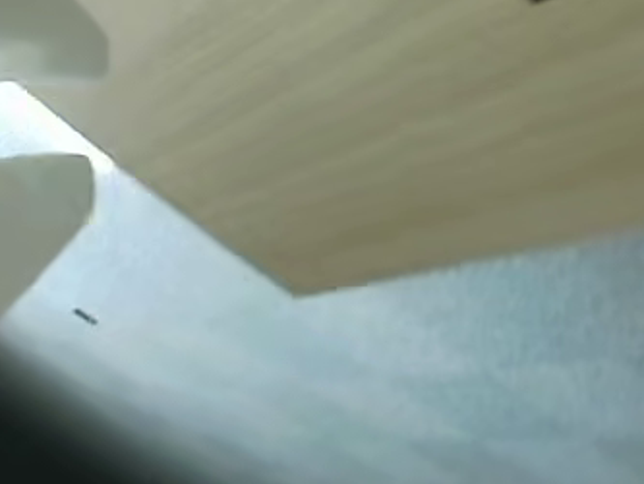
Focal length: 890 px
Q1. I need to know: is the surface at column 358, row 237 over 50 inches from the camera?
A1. No.

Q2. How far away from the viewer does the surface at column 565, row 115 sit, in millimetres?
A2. 401 millimetres.

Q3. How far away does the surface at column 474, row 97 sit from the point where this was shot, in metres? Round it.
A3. 0.42 metres.

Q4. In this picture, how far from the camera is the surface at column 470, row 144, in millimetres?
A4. 453 millimetres.

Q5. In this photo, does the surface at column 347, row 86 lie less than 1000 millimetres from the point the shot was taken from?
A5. Yes.

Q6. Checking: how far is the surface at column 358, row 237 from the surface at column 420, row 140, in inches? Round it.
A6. 6 inches.

